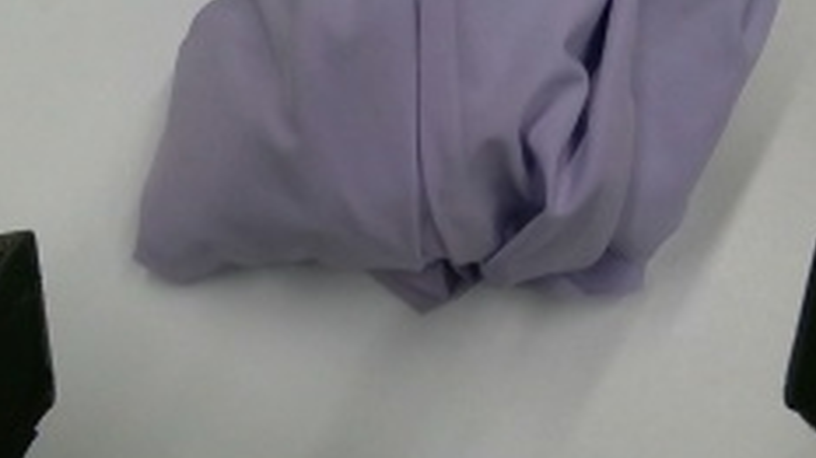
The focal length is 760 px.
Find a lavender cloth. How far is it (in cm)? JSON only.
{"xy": [471, 50], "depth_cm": 16.2}
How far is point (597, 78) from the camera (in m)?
0.166
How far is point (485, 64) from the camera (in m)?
0.162
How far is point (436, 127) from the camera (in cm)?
16.4
